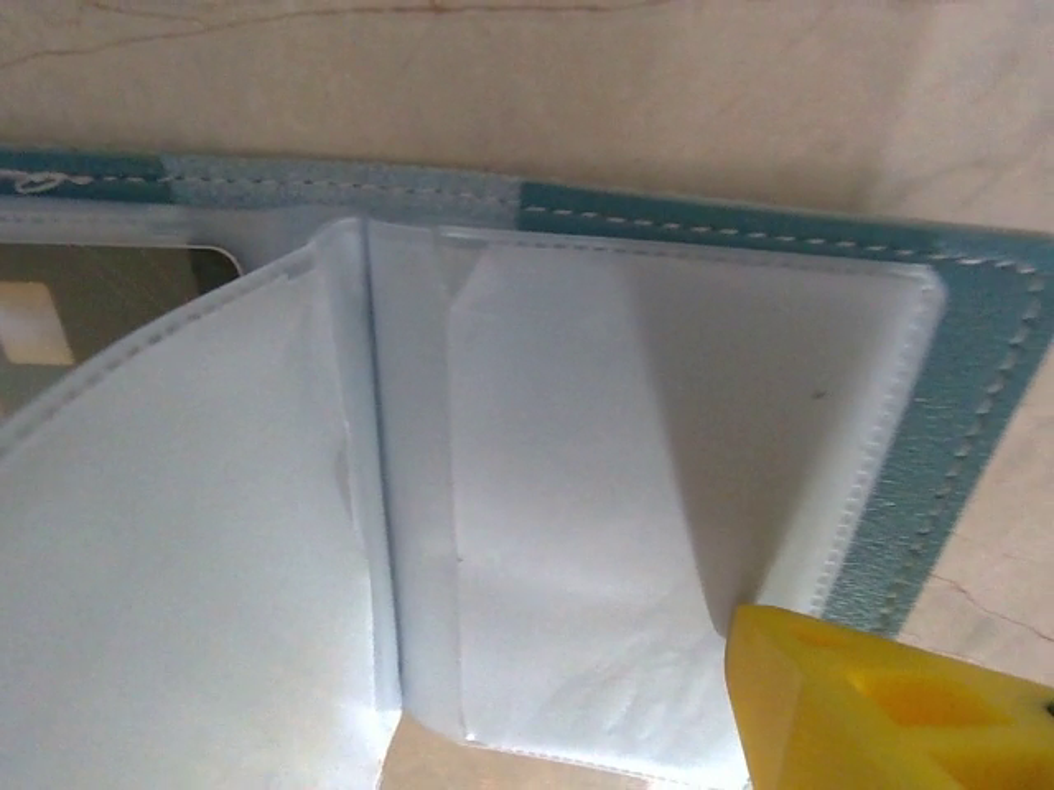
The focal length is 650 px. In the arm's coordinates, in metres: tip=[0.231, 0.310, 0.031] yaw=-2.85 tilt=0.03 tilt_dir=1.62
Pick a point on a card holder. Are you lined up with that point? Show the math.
Card holder: pixel (511, 461)
Spot straight below the gripper: (529, 608)
Offset right in the picture ≈ -0.003 m
Offset up in the picture ≈ 0.026 m
Picture right, in the arm's axes = (cos(yaw), sin(yaw)) = (cos(-2.85), sin(-2.85)) = (-0.958, -0.287)
Picture up, in the arm's axes = (-sin(yaw), cos(yaw)) = (0.287, -0.958)
Move = offset right × picture right + offset up × picture up = -0.003 × (-0.958, -0.287) + 0.026 × (0.287, -0.958) = (0.010, -0.024) m
Target = tip + move = (0.231, 0.310) + (0.010, -0.024) = (0.241, 0.286) m
Length of the move = √(0.010² + (-0.024)²) = 0.026 m
Lined up (within 0.02 m)? 0.026 ≥ 0.02, so no
